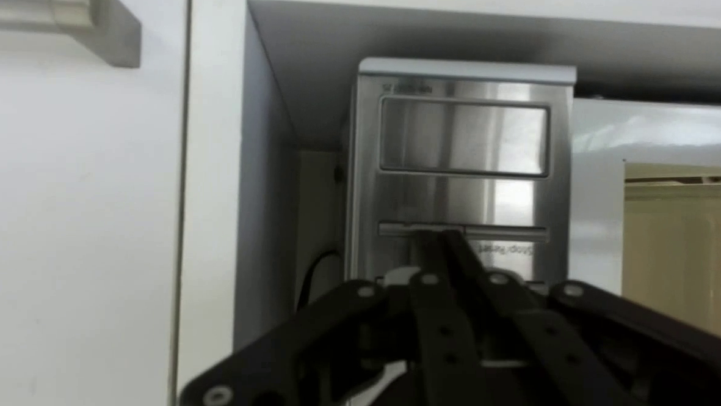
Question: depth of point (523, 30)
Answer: 178 mm.

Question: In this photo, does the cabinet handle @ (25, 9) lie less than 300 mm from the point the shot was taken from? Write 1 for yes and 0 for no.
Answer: 1

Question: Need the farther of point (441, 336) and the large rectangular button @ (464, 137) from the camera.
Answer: The large rectangular button @ (464, 137).

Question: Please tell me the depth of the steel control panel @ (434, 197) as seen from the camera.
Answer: 176 mm.

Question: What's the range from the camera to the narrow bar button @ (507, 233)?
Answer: 177 mm.

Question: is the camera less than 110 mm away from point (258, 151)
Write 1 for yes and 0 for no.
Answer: 0

